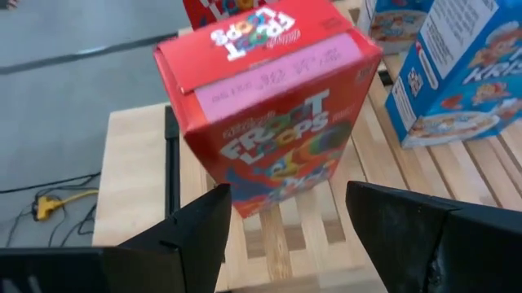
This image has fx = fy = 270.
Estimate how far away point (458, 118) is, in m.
0.16
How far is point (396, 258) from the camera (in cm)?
7.3
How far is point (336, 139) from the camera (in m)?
0.13
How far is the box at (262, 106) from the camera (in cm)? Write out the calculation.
True size ≈ 6.9 cm
Opposite edges: (184, 137), (379, 61)
Apparent size = sqrt((379 - 184)^2 + (137 - 61)^2) = 209 px
Distance from the camera = focal length * true size / apparent size = 270 * 6.9 / 209 = 8.9 cm
